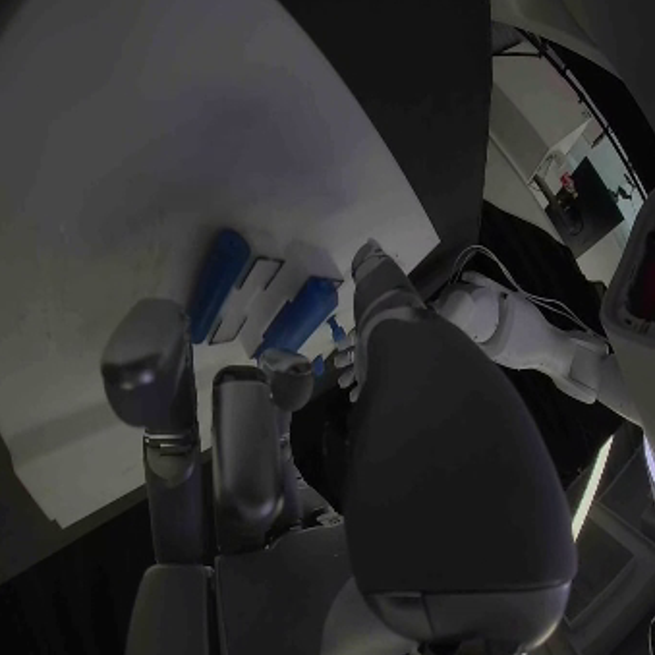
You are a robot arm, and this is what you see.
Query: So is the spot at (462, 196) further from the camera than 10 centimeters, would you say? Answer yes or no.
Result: Yes.
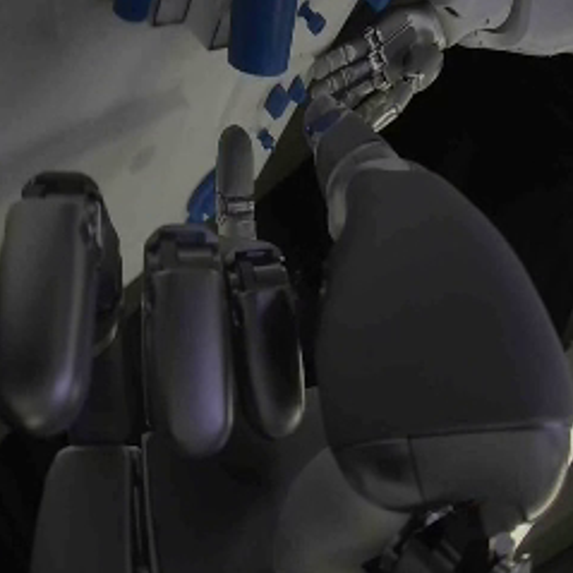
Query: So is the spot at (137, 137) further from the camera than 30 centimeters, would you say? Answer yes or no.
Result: No.
